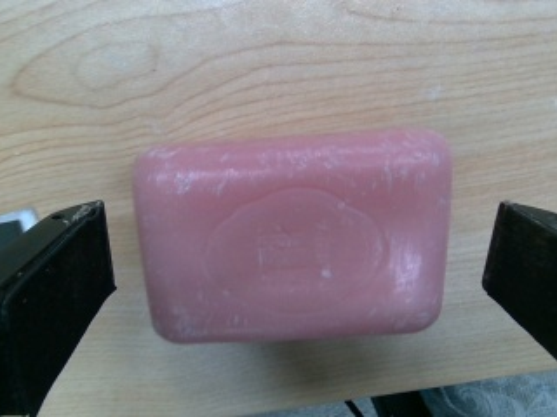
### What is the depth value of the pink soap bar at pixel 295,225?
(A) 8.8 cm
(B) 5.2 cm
(A) 8.8 cm

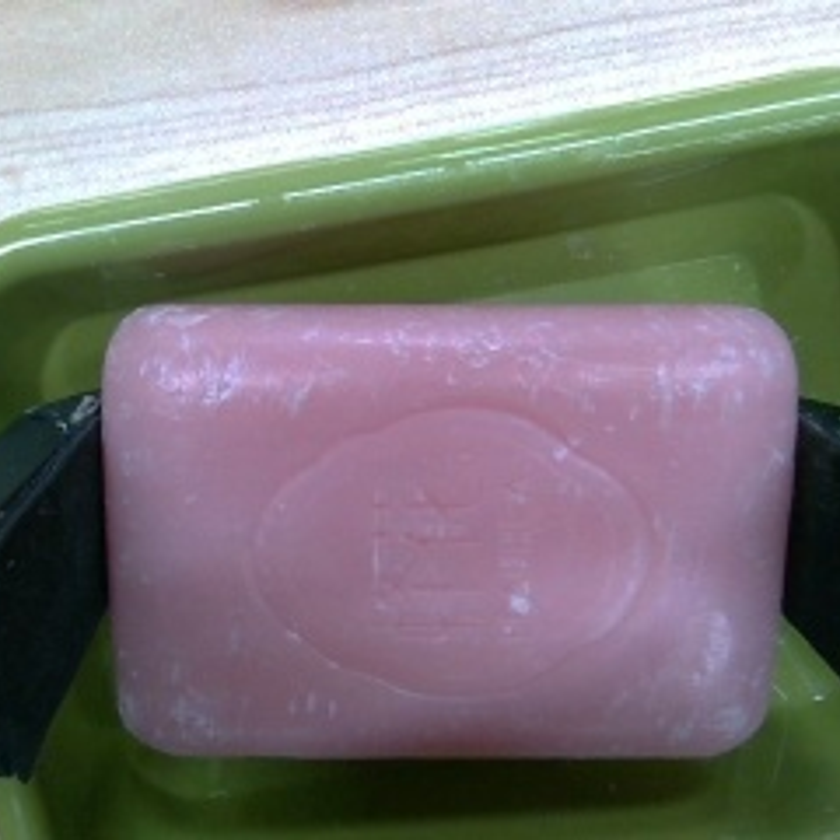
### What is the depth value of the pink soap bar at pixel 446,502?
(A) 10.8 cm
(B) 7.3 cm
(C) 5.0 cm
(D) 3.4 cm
(B) 7.3 cm

